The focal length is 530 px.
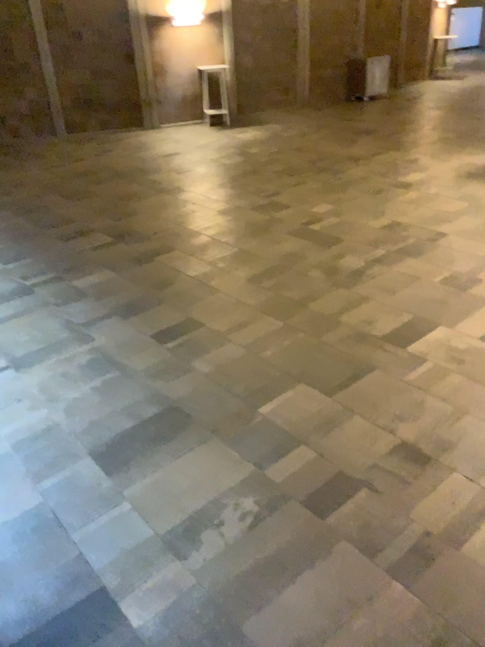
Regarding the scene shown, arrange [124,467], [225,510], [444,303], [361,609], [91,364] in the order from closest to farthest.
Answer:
[361,609]
[225,510]
[124,467]
[91,364]
[444,303]

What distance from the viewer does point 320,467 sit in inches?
108

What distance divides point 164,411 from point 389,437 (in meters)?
1.30

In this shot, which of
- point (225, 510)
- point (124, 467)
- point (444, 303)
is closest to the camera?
point (225, 510)

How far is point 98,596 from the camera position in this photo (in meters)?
2.18

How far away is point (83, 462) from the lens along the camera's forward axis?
113 inches

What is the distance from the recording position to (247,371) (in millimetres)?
3525

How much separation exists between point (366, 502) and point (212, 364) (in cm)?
147

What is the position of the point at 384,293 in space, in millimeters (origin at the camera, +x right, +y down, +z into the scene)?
(1171, -191, 4383)

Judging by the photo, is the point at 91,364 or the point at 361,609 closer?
the point at 361,609

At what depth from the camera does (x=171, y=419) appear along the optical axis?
314 cm

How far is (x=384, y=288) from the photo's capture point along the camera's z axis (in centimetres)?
446

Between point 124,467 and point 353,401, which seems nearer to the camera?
point 124,467

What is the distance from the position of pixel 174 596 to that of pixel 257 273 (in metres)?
3.13

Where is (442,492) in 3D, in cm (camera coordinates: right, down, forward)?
(96, 84, 254)

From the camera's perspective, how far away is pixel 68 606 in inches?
84.4

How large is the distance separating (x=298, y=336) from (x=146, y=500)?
5.64 ft

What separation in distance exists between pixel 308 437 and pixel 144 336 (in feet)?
5.26

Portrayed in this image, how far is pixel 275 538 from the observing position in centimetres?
238

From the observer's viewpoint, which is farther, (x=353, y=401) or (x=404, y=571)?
(x=353, y=401)

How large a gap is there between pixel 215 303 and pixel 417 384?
1.78m

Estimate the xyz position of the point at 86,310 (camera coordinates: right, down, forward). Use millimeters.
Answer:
(-1283, -46, 4402)

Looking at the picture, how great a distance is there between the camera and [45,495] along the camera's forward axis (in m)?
2.67
